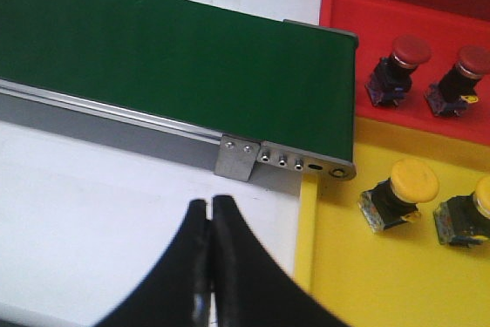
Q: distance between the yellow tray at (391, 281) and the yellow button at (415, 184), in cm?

They're about 9.1 cm apart.

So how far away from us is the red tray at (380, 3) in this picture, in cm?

Looks like 57.6 cm.

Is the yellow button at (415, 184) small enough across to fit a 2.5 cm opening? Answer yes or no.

No.

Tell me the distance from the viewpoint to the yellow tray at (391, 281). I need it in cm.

36.3 cm.

